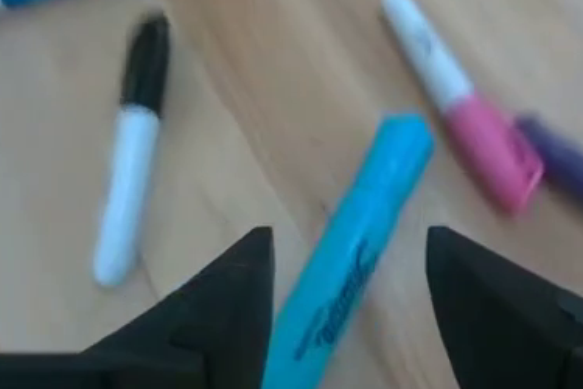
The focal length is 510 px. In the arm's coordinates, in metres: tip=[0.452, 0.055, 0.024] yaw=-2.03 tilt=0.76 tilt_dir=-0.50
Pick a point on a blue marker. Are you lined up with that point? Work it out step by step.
Blue marker: at (311, 319)
Where the gripper would land, going straight down: (339, 263)
Gap right in the image ≈ -0.007 m
Gap up in the image ≈ -0.015 m
Image right, in the arm's axes = (cos(yaw), sin(yaw)) = (cos(-2.03), sin(-2.03)) = (-0.443, -0.896)
Image up, in the arm's axes = (-sin(yaw), cos(yaw)) = (0.896, -0.443)
Move = gap right · image right + gap up · image up = -0.007 · (-0.443, -0.896) + (-0.015) · (0.896, -0.443) = (-0.010, 0.013) m
Target = tip + move = (0.452, 0.055) + (-0.010, 0.013) = (0.442, 0.068) m
Distance to move = √((-0.010)² + 0.013²) = 0.016 m
Lined up (within 0.02 m)? 0.016 < 0.02, so yes
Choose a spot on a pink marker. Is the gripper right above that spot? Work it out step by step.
Pink marker: at (498, 154)
Where the gripper would land, going straight down: (339, 263)
Gap right in the image ≈ 0.049 m
Gap up in the image ≈ 0.033 m
Image right, in the arm's axes = (cos(yaw), sin(yaw)) = (cos(-2.03), sin(-2.03)) = (-0.443, -0.896)
Image up, in the arm's axes = (-sin(yaw), cos(yaw)) = (0.896, -0.443)
Move = gap right · image right + gap up · image up = 0.049 · (-0.443, -0.896) + 0.033 · (0.896, -0.443) = (0.008, -0.059) m
Target = tip + move = (0.452, 0.055) + (0.008, -0.059) = (0.460, -0.004) m
Distance to move = √(0.008² + (-0.059)²) = 0.060 m
Lined up (within 0.02 m)? 0.060 ≥ 0.02, so no
